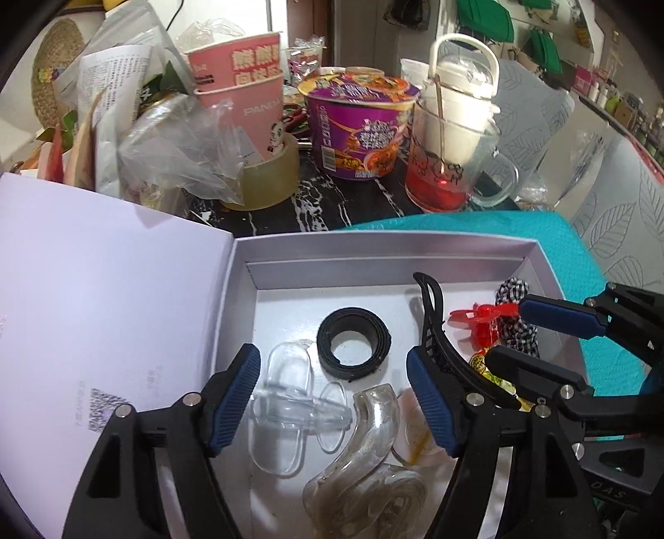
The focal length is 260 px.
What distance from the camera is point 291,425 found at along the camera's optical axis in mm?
136

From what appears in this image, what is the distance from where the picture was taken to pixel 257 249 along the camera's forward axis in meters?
0.149

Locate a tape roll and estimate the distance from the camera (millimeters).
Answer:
(270, 178), 236 millimeters

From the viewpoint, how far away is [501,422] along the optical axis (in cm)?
6.1

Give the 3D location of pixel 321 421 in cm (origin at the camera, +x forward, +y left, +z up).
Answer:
(13.8, 0.6, -8.5)

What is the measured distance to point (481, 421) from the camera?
0.060 metres

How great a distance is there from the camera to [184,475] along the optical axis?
0.041 m

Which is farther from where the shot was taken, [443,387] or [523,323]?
[523,323]

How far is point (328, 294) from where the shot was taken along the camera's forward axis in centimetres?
18.4

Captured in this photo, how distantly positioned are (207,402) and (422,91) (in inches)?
13.22

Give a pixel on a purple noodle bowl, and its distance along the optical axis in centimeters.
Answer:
(357, 125), 21.4 centimeters

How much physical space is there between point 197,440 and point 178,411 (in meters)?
0.015

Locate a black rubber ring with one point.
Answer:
[353,342]

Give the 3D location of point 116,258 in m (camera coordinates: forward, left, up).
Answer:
(0.093, 0.106, 0.011)

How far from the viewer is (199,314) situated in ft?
0.357

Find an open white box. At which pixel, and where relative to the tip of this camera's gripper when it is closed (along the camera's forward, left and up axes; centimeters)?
(374, 245), offset (2.2, -2.7, 5.6)

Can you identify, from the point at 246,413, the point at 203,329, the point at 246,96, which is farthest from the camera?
the point at 246,96

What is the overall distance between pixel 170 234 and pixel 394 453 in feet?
0.585

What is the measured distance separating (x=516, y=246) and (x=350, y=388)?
0.520ft

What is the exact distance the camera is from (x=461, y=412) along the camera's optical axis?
0.223ft
